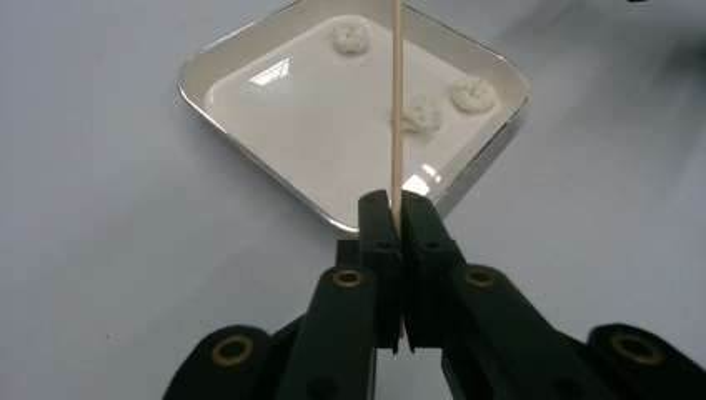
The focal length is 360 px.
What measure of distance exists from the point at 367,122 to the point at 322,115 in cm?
2.5

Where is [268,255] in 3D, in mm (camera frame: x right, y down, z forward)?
(-36, 24, 156)

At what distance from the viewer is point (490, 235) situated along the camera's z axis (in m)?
0.169

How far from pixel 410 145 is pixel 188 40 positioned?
158 millimetres

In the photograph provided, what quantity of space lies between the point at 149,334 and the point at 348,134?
5.05 inches

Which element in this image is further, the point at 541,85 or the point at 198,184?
the point at 541,85

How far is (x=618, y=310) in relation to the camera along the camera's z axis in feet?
0.503

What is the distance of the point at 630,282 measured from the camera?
0.527 feet

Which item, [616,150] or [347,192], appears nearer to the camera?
[347,192]

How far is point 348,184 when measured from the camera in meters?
0.177

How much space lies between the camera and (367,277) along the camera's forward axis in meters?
0.071

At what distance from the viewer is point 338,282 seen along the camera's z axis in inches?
2.74

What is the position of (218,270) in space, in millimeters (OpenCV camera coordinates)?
(-56, 29, 151)

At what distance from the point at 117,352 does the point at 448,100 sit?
0.656ft

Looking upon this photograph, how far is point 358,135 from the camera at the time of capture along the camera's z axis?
0.636 feet

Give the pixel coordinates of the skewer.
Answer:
[397, 100]

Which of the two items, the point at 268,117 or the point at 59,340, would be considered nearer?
the point at 59,340

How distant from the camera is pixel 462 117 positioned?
0.675 feet
